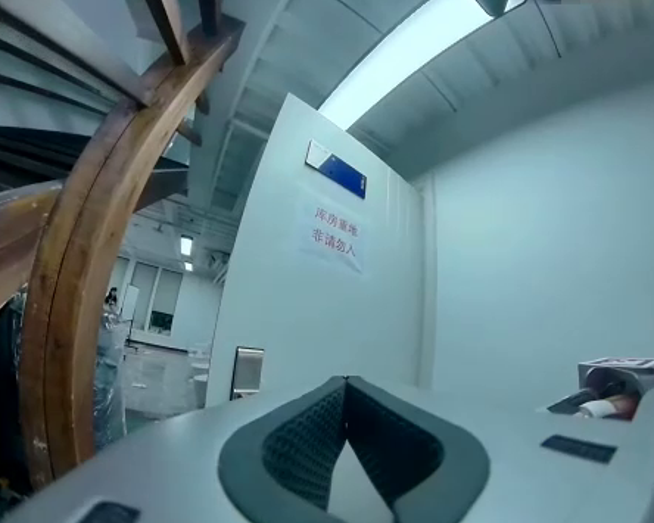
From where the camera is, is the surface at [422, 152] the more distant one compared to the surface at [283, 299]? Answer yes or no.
Yes.
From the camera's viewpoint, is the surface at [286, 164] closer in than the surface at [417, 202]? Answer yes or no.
Yes.
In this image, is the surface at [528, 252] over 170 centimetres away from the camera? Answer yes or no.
No.
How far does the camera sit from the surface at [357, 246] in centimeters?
Approximately 81.3 centimetres.
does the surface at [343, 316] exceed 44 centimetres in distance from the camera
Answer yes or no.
Yes.
